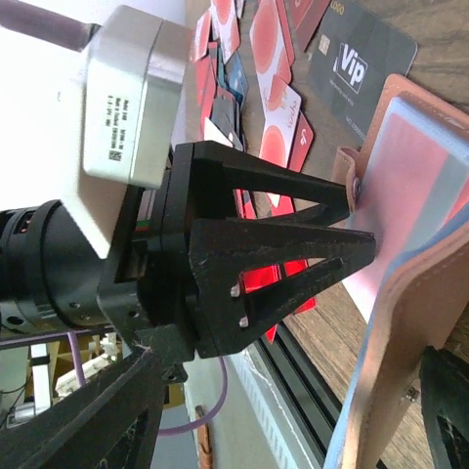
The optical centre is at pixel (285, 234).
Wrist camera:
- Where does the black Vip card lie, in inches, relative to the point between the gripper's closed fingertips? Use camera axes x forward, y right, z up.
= (3.6, 1.4, 5.0)
